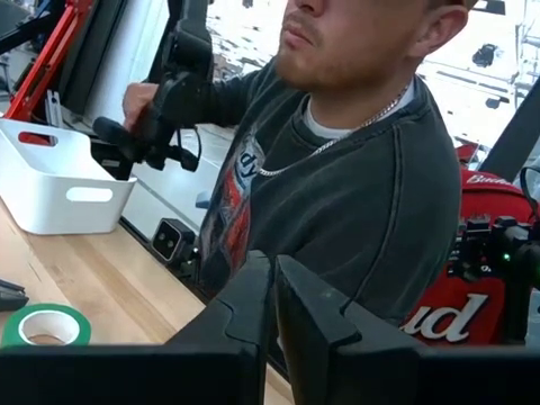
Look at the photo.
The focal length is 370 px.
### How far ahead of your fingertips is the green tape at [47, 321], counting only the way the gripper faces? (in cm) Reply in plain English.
In the gripper's forward direction, the gap from the tips to the green tape at [47, 321] measures 15.1 centimetres.

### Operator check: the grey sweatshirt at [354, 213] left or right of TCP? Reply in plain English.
To line up with the grey sweatshirt at [354, 213], the gripper must shift right.

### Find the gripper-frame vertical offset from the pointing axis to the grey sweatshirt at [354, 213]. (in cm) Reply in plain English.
The TCP, moving up or down in the end effector's frame to center on the grey sweatshirt at [354, 213], needs to go 7.8 centimetres down.

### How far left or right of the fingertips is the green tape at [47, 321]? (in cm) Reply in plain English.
The lateral move that lines the hand up with the green tape at [47, 321] is 16.9 centimetres to the left.

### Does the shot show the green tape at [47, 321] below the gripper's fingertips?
Yes.

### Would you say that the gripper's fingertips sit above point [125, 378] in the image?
Yes.

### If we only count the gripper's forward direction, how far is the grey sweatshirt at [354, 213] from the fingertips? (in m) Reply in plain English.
The remaining forward travel before the fingers are even with the grey sweatshirt at [354, 213] is 0.251 metres.

